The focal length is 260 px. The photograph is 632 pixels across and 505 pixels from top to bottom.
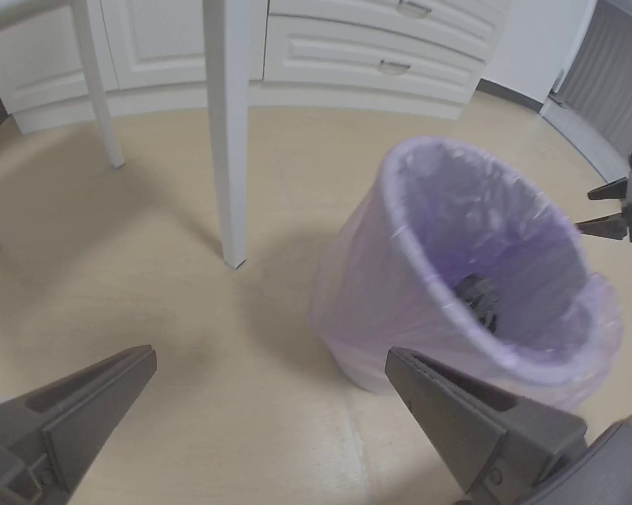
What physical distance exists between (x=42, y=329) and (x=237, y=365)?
29.8 centimetres

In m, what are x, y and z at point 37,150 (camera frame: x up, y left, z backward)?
(0.264, 0.740, -0.396)

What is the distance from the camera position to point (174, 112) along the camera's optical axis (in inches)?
22.86

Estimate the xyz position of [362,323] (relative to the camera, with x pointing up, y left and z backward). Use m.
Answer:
(-0.051, -0.034, -0.186)

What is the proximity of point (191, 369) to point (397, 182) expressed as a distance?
305 millimetres

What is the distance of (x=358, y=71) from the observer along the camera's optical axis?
649mm

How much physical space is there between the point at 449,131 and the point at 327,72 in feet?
1.662

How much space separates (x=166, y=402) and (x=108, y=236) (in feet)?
0.950

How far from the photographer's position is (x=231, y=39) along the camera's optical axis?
0.426 feet

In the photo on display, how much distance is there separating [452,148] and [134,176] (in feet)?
1.795

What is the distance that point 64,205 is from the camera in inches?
13.55

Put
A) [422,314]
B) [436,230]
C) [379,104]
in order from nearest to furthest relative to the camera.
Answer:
[422,314] < [436,230] < [379,104]

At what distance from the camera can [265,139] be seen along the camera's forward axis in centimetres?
57.5

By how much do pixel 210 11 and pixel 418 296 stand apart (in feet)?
0.715

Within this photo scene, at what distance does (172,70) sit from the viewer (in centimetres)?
48.5

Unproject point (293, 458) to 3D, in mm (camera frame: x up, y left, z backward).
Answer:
(-241, 16, -255)

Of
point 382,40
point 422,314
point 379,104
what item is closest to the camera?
point 422,314

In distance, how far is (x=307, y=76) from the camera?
625 millimetres

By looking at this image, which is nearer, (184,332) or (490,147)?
(184,332)

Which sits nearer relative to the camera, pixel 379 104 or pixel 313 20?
pixel 313 20

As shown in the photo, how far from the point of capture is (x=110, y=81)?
0.434 metres

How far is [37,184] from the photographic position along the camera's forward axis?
347mm
